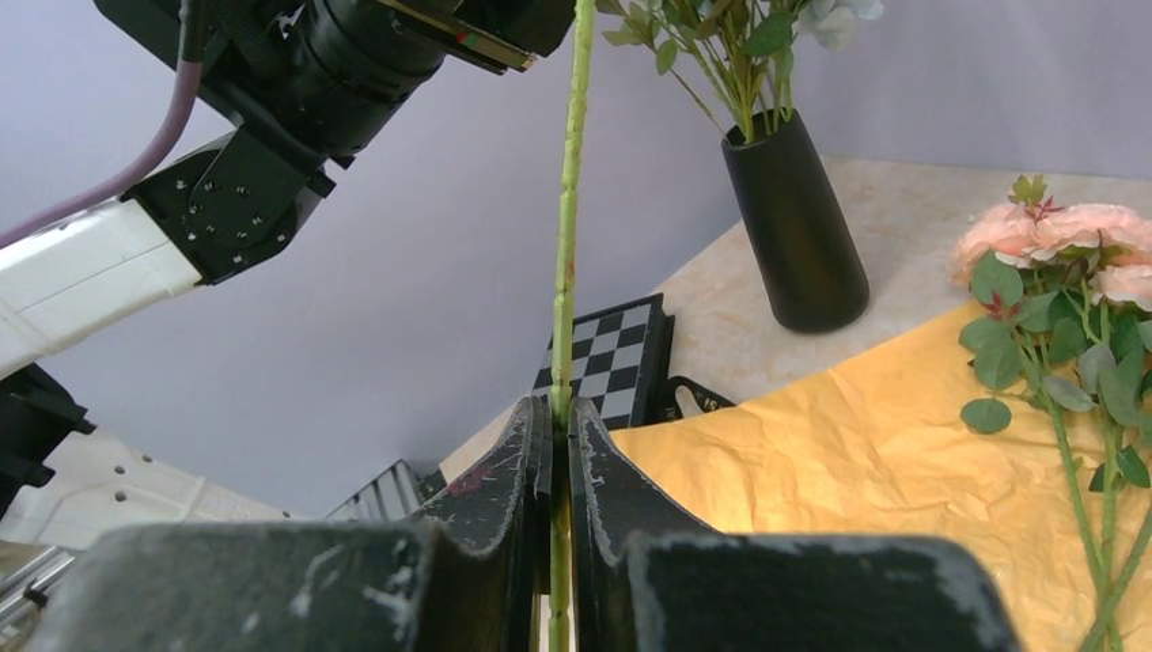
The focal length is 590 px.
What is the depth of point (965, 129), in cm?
65.8
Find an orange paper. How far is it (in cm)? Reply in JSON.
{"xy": [849, 454], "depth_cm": 46.6}
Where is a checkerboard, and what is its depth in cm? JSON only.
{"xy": [621, 336], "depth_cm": 69.8}
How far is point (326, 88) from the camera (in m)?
0.258
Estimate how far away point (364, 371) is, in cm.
73.3
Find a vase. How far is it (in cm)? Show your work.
Pixel: (810, 265)
Opposite edges: (759, 114), (831, 330)
Apparent span = sqrt((831 - 759)^2 + (330 - 114)^2) = 228 px
True span ≈ 22.2 cm
Distance = focal length * true span / apparent span = 590 * 22.2 / 228 = 57.4 cm
